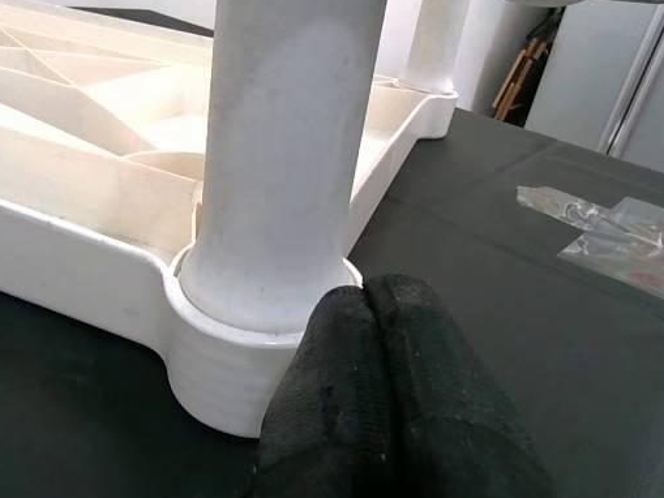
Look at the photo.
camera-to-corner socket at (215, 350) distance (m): 0.142
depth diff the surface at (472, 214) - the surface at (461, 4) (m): -0.087
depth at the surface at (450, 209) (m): 0.360
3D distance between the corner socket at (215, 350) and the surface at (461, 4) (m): 0.407
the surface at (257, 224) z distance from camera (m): 0.134
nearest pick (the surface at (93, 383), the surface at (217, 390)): surface at (217, 390)
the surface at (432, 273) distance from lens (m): 0.280
